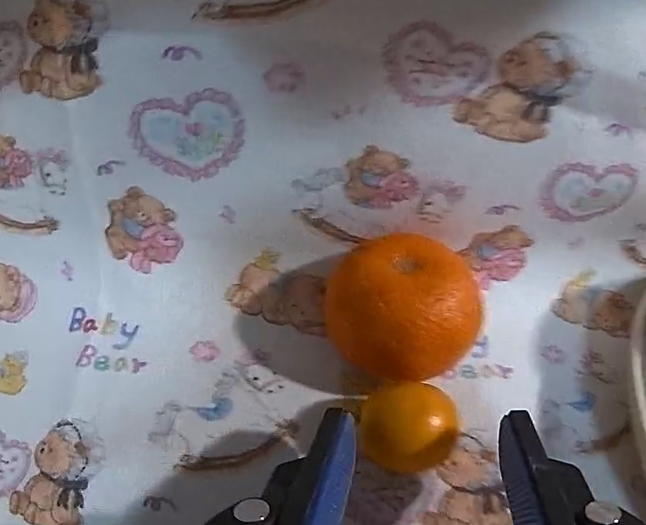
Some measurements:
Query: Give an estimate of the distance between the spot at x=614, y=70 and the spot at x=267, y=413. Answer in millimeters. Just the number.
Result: 149
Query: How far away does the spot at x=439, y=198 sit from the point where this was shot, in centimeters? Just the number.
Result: 15.1
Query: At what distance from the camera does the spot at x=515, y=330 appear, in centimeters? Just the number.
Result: 17.6
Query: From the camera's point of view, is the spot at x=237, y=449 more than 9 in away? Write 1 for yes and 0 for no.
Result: 0
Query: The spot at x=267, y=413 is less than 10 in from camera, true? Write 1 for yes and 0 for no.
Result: 1
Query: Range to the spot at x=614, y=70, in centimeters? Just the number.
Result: 10.9
